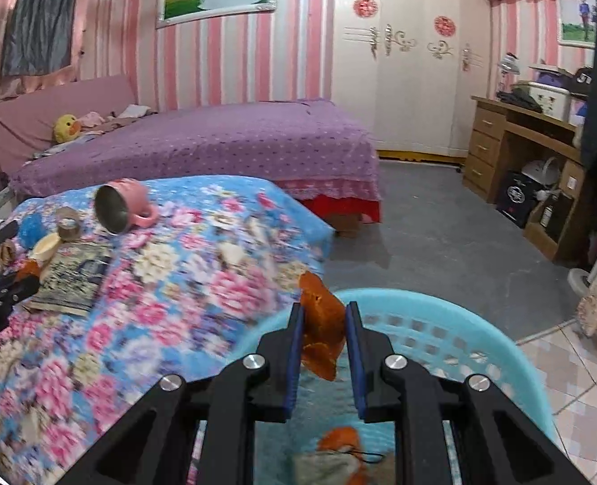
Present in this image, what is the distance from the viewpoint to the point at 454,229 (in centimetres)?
130.7

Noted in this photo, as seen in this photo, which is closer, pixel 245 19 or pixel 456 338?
pixel 456 338

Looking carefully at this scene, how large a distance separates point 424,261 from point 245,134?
88.8 centimetres

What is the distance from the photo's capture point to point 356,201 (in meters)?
1.056

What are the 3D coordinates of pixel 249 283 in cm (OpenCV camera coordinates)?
(-5.0, 4.2, 27.9)

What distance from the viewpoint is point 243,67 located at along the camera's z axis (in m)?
2.387

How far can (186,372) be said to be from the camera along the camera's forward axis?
17.4 centimetres

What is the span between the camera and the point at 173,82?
94.99 inches

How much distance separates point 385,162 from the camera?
2276 mm

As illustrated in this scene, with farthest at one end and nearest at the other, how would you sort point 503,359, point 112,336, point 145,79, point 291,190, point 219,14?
point 145,79, point 219,14, point 291,190, point 112,336, point 503,359

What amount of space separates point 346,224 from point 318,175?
10.86 inches

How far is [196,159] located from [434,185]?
1.654 m

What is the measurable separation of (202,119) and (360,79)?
135.6 centimetres

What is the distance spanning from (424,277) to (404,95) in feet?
5.887

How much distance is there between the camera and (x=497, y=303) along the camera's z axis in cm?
83.5

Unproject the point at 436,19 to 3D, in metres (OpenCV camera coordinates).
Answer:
(1.158, -1.977, 1.591)

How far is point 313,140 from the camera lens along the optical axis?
94.6 centimetres

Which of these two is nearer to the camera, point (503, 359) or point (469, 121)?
point (503, 359)

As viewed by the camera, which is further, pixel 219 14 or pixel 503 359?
pixel 219 14

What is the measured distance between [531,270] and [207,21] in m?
3.393

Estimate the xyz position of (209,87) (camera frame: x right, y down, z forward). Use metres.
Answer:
(-0.972, -1.620, 2.480)

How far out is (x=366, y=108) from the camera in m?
2.091

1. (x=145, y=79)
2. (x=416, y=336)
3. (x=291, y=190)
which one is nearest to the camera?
(x=416, y=336)
